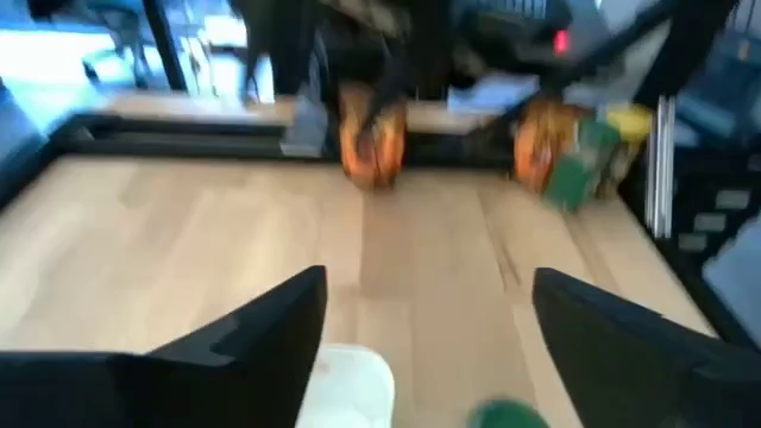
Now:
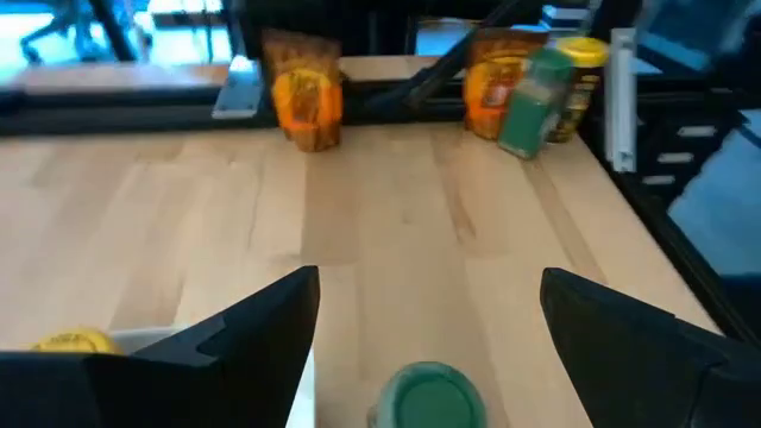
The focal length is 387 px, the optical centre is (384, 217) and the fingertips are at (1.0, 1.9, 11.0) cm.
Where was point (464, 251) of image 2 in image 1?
[510, 297]
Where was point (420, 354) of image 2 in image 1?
[472, 393]
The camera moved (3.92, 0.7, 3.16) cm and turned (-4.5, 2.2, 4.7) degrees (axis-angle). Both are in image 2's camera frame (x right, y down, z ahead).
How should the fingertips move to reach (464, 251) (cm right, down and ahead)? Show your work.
Same point in image 1: (510, 297)
Lens distortion: small
Without the rotation = (510, 297) rotated by (4.5, -2.2, -4.7) degrees = (497, 255)
Parallax in x = 497 - 464 = 33 px
Pixels from centre = 497 - 384 = 113 px
Depth = (focal length * move right - pixels from centre * move ahead) / parallax = (387 * 3.92 - 113 * 3.16) / 33 = (1517.04 - 357.08) / 33 = 1159.96 / 33 = 35.2 cm
Right of the camera = (x - centre x) * depth / focal length = (464 - 384) * 35.2 / 387 = 7.3 cm
Down from the camera = (y - centre y) * depth / focal length = (251 - 217) * 35.2 / 387 = 3.1 cm
Offset = (right, down, depth) - fingertips = (7.3, 3.1, 35.2) - (1.0, 1.9, 11.0) = (6.3, 1.2, 24.2) cm
Would closing now pinch that exact spot? no
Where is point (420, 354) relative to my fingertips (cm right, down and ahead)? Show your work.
Same point in image 1: (472, 393)
Lens distortion: small
Without the rotation = (472, 393) rotated by (4.5, -2.2, -4.7) degrees = (466, 349)
Parallax in x = 466 - 420 = 46 px
Pixels from centre = 466 - 384 = 82 px
Depth = (focal length * move right - pixels from centre * move ahead) / parallax = (387 * 3.92 - 82 * 3.16) / 46 = (1517.04 - 259.12) / 46 = 1257.92 / 46 = 27.3 cm
Right of the camera = (x - centre x) * depth / focal length = (420 - 384) * 27.3 / 387 = 2.5 cm
Down from the camera = (y - centre y) * depth / focal length = (354 - 217) * 27.3 / 387 = 9.7 cm
Offset = (right, down, depth) - fingertips = (2.5, 9.7, 27.3) - (1.0, 1.9, 11.0) = (1.5, 7.8, 16.3) cm
Would closing now pinch that exact spot? no
